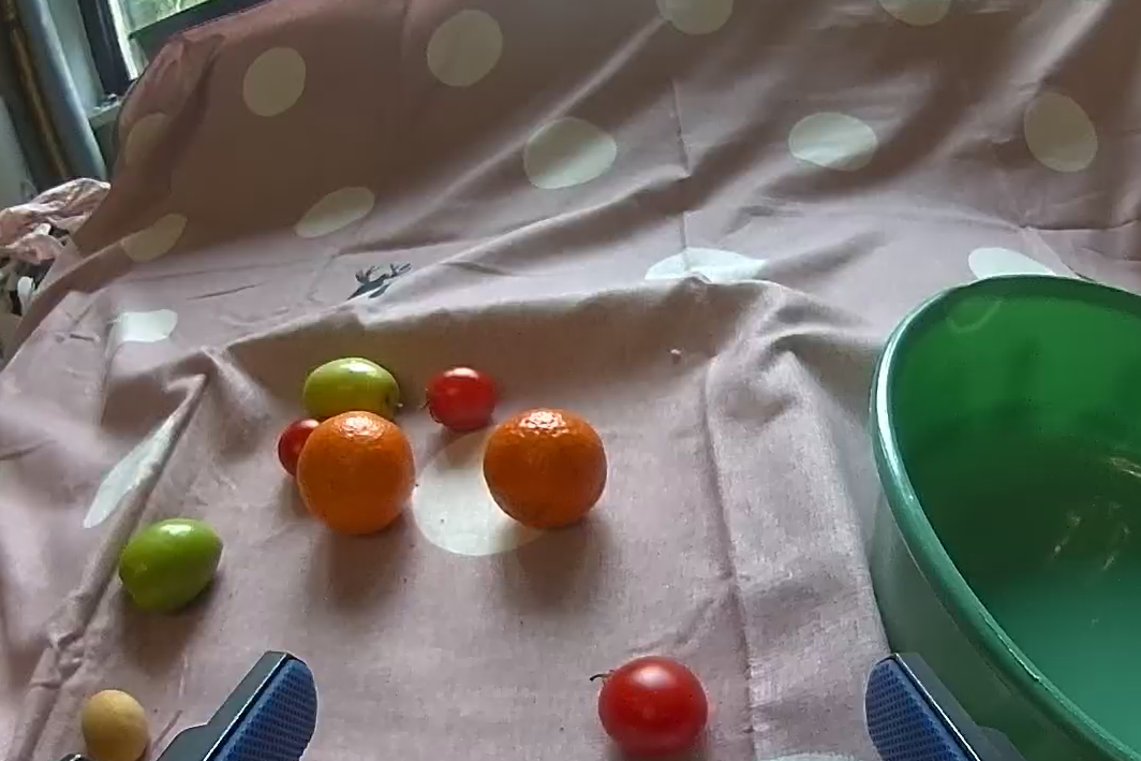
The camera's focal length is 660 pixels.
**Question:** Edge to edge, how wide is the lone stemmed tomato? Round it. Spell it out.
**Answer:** three centimetres

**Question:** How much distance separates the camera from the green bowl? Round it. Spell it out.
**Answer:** twenty-one centimetres

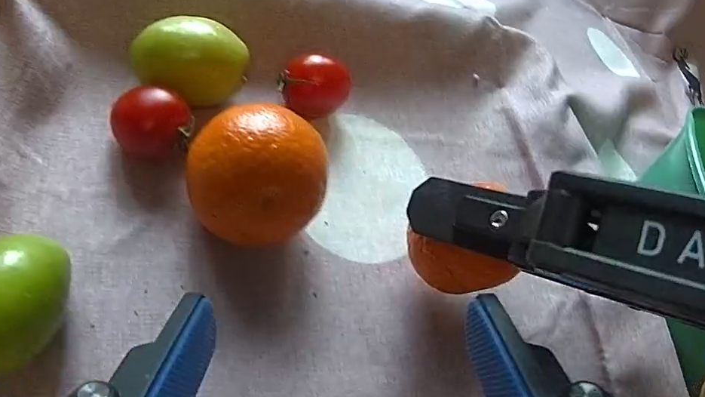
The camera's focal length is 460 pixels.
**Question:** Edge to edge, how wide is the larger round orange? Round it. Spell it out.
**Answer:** four centimetres

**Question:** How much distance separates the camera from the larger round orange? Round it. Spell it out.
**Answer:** thirteen centimetres

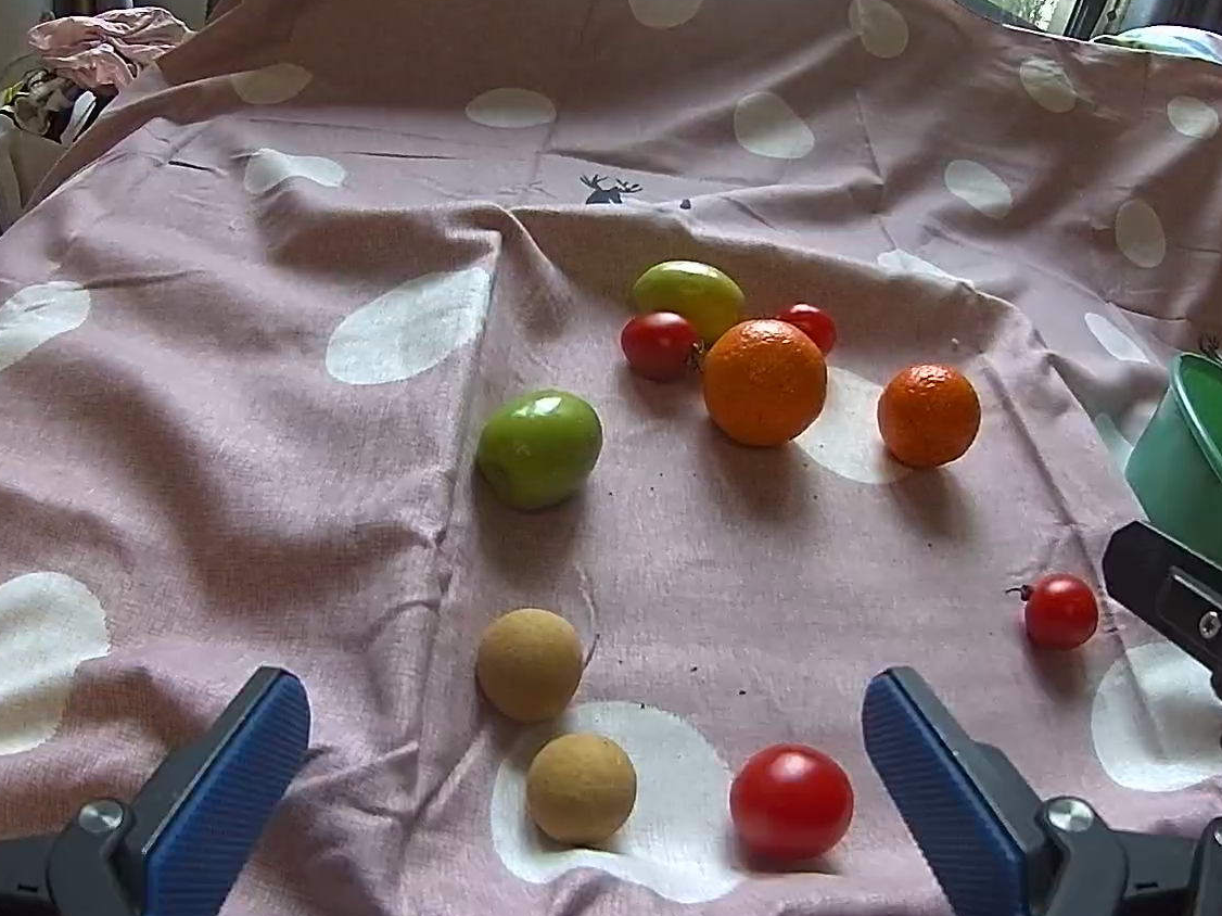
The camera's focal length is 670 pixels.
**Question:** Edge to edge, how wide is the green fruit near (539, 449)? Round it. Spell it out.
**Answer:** three centimetres

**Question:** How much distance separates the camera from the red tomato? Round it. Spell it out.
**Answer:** thirteen centimetres

